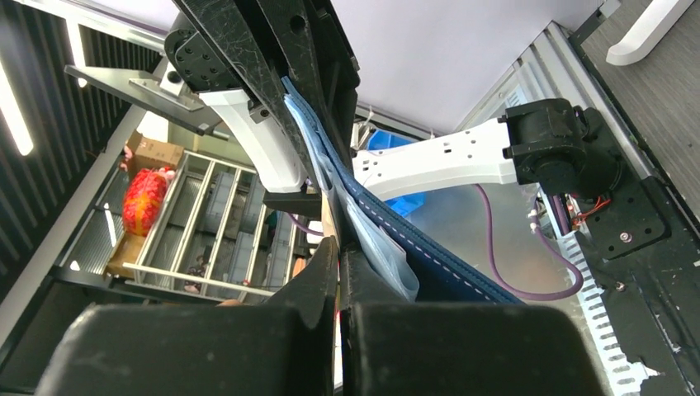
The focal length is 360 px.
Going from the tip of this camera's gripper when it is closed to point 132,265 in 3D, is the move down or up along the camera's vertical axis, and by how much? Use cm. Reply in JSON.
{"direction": "down", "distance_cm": 57.5}

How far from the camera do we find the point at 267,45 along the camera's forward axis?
0.584 feet

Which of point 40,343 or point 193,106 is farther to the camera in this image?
point 40,343

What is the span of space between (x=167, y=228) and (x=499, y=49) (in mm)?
3823

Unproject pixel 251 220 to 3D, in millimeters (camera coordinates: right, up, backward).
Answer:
(-1059, -205, -4012)

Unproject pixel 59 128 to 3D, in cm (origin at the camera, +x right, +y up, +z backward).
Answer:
(-254.6, 65.9, -313.5)

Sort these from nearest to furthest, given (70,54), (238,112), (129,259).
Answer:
1. (238,112)
2. (70,54)
3. (129,259)

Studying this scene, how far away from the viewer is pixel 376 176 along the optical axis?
44.4cm

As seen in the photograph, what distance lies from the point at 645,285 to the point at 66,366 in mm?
469

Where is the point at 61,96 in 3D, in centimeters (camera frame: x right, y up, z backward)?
(-243.3, 91.1, -302.2)

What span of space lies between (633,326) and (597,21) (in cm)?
43.6

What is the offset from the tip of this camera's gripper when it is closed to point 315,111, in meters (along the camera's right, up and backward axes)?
(-0.011, 0.062, -0.023)

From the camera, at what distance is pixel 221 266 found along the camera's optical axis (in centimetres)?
369.1

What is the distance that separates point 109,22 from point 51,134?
3.294 m

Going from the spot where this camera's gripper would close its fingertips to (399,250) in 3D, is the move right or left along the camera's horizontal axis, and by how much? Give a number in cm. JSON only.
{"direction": "right", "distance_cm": 2.2}

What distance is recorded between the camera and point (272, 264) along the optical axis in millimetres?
3822

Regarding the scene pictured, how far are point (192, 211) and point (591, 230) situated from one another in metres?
3.942

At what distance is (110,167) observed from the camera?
150.06 inches

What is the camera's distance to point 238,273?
3691 millimetres

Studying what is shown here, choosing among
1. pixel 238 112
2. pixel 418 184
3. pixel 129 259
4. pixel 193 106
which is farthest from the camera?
pixel 129 259

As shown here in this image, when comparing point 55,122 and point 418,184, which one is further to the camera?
point 55,122

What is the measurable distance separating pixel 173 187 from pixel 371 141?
138.15 inches

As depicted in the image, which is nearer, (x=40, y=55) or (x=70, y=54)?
(x=40, y=55)

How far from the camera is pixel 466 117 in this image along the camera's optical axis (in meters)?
0.752

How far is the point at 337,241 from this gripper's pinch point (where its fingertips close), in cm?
1.6

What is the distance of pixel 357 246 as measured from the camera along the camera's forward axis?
0.422 feet

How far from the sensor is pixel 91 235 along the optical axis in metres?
3.599
